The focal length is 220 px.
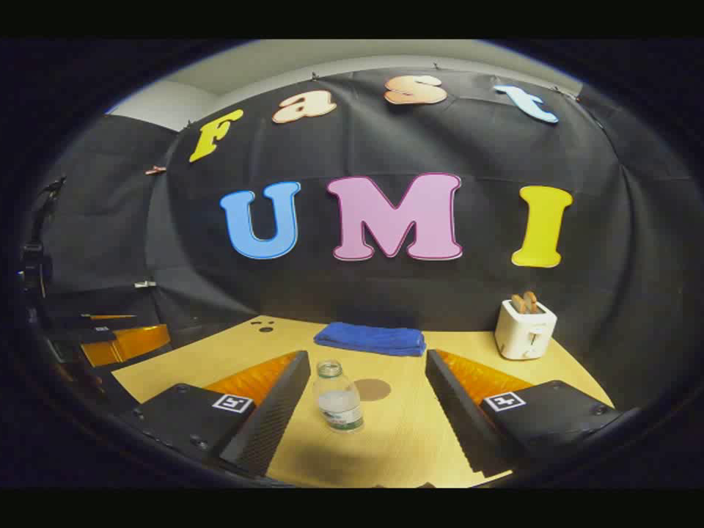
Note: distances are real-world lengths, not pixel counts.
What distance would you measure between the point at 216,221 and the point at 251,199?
0.167m

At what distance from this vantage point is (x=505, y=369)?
430 millimetres

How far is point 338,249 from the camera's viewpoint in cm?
66.2

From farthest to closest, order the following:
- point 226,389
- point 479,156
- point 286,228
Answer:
point 286,228 > point 479,156 > point 226,389

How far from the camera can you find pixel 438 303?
0.649m

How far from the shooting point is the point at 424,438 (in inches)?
10.39

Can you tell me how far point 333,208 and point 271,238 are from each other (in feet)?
0.775

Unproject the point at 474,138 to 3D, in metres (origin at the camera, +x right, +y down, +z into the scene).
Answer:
(0.346, -0.433, 0.460)

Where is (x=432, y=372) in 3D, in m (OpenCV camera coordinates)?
(0.051, 0.079, 0.120)

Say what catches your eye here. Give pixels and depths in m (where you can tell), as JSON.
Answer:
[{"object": "round coaster", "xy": [372, 390], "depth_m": 0.457}, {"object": "water bottle", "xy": [339, 403]}]

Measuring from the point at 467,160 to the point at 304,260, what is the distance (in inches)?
24.21

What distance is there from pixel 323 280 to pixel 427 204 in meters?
0.414

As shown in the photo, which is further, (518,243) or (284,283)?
(284,283)

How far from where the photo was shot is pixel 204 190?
626 millimetres

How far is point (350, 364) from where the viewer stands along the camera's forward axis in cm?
57.7

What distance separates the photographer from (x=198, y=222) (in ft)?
2.171

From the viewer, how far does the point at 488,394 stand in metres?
0.071

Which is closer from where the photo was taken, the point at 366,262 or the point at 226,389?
the point at 226,389
